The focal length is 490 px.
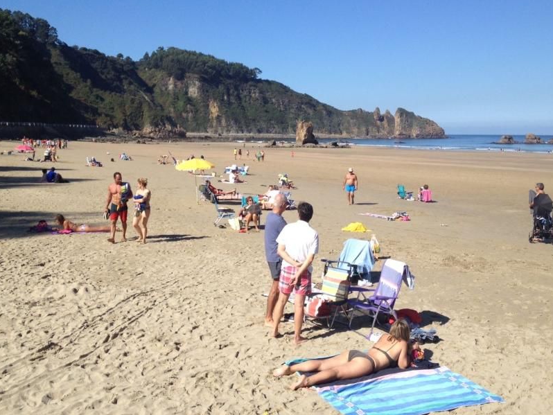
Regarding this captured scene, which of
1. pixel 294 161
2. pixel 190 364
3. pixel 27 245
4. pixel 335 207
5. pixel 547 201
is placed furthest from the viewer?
pixel 294 161

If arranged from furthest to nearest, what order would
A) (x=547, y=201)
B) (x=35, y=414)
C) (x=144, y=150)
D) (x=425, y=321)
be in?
(x=144, y=150) → (x=547, y=201) → (x=425, y=321) → (x=35, y=414)

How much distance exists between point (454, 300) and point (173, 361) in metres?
4.23

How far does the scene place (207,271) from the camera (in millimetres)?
8100

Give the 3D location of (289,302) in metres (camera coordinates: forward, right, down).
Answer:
(6.66, 0.18, 1.30)

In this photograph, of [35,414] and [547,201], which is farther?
[547,201]

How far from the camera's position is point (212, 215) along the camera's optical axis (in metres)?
13.5

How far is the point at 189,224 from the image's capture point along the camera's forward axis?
12.1m

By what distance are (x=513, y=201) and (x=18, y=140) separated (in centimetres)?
5207

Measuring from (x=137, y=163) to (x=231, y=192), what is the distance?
56.7ft

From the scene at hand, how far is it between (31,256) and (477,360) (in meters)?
7.27

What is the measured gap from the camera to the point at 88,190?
17.2 meters

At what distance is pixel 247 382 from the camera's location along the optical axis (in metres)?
4.54

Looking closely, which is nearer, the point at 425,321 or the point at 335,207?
the point at 425,321

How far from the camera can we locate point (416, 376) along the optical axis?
470 cm

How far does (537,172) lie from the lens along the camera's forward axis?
105 feet

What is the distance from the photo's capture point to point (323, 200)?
17.3m

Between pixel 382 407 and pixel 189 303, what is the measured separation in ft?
10.4

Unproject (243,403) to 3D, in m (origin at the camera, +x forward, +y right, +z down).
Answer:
(4.18, -0.28, 1.68)

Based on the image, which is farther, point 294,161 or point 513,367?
point 294,161

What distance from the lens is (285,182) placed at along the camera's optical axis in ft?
68.2

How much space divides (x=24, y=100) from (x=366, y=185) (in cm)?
6702

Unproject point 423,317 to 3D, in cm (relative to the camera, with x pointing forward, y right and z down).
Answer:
(636, 192, 144)
